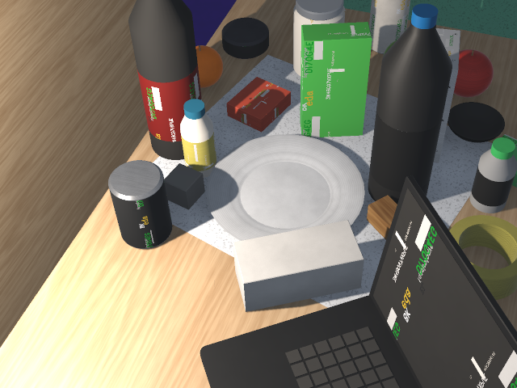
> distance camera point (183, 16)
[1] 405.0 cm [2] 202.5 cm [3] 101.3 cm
3
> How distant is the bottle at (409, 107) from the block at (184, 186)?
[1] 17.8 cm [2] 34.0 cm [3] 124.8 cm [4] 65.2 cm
2
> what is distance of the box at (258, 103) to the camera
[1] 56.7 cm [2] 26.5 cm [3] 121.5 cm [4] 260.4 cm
3
